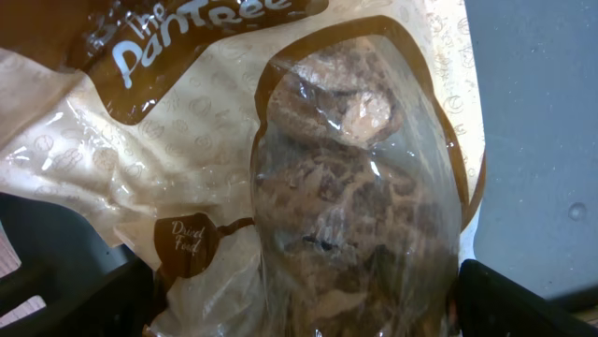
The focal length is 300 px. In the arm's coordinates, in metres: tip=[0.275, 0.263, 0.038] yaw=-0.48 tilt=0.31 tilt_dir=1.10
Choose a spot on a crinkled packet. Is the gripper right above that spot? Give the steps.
Crinkled packet: pixel (212, 116)
Spot straight below the gripper: (297, 277)
Error right in the image ≈ -0.023 m
Error up in the image ≈ 0.049 m
Image right, in the arm's axes = (cos(yaw), sin(yaw)) = (cos(-0.48), sin(-0.48)) = (0.887, -0.462)
Image up, in the arm's axes = (-sin(yaw), cos(yaw)) = (0.462, 0.887)
Move = error right × image right + error up × image up = -0.023 × (0.887, -0.462) + 0.049 × (0.462, 0.887) = (0.002, 0.054) m
Target = tip + move = (0.275, 0.263) + (0.002, 0.054) = (0.277, 0.317) m
Distance to move = √(0.002² + 0.054²) = 0.054 m
Lined up (within 0.02 m)? 0.054 ≥ 0.02, so no
